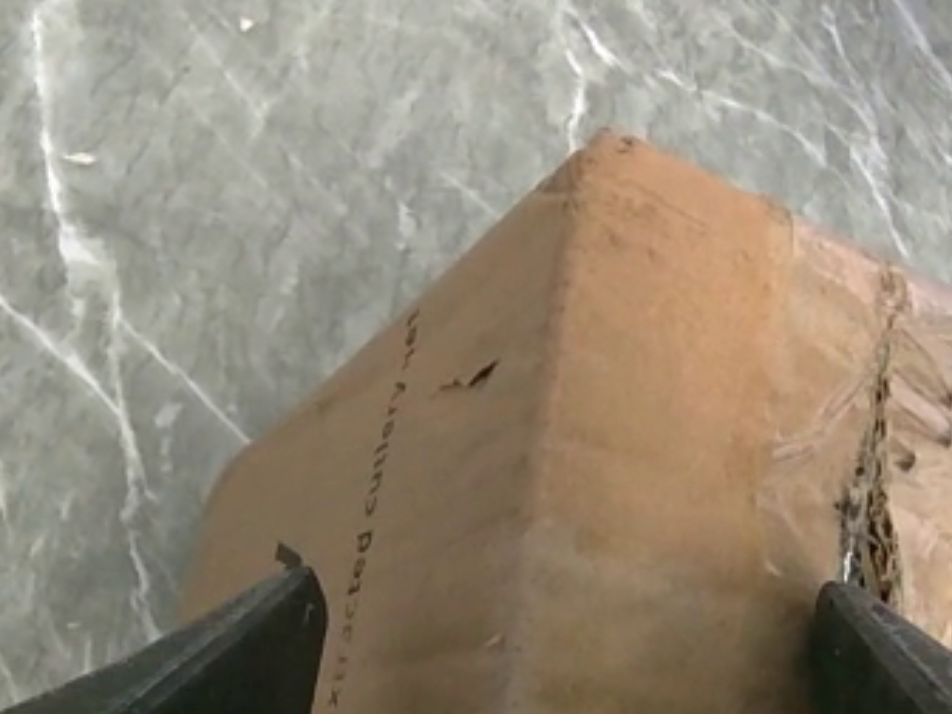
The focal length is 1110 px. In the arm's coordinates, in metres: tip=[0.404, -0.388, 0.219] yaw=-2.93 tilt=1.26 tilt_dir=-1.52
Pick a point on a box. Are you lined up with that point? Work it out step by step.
Box: pixel (573, 494)
Where the gripper would land if lowered straight down: (561, 603)
Offset right in the image ≈ -0.007 m
Offset up in the image ≈ 0.009 m
Image right, in the arm's axes = (cos(yaw), sin(yaw)) = (cos(-2.93), sin(-2.93)) = (-0.978, -0.210)
Image up, in the arm's axes = (-sin(yaw), cos(yaw)) = (0.210, -0.978)
Move = offset right × image right + offset up × image up = -0.007 × (-0.978, -0.210) + 0.009 × (0.210, -0.978) = (0.009, -0.007) m
Goal = tip + move = (0.404, -0.388) + (0.009, -0.007) = (0.413, -0.395) m
Distance to move = √(0.009² + (-0.007)²) = 0.011 m
Lined up (within 0.02 m)? 0.011 < 0.02, so yes
